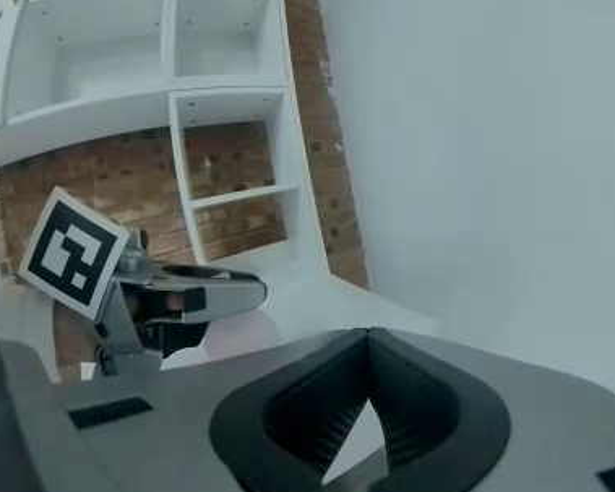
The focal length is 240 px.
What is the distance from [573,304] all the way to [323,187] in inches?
34.56

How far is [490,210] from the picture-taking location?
0.462 metres

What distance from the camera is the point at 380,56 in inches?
23.97

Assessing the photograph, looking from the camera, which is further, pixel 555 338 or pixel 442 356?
pixel 555 338

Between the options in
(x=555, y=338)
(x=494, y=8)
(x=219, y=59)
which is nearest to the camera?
(x=494, y=8)

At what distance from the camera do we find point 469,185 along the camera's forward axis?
1.618 ft

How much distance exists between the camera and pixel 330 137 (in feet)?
3.018

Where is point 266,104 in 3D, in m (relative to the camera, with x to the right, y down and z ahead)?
(-0.129, -0.381, 0.624)

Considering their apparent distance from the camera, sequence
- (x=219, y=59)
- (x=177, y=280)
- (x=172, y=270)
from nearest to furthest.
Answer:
(x=177, y=280)
(x=172, y=270)
(x=219, y=59)

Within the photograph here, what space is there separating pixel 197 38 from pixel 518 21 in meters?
0.909

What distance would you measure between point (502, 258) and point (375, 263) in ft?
1.816

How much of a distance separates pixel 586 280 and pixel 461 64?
57.0cm

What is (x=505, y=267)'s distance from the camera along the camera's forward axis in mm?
469

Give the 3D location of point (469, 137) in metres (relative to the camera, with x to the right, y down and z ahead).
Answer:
(0.372, -0.252, 0.449)

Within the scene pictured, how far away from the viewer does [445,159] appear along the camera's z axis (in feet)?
1.753

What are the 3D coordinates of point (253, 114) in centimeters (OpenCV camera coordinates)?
(-17.5, -37.9, 68.1)

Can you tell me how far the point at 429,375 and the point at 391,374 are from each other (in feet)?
0.074

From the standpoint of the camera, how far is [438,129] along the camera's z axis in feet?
1.706

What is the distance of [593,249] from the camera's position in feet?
0.879

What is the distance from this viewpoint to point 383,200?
81.9 centimetres

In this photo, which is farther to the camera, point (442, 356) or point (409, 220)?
point (409, 220)

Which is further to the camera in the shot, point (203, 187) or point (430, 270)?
point (203, 187)

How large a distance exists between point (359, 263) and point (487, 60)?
2.851 ft
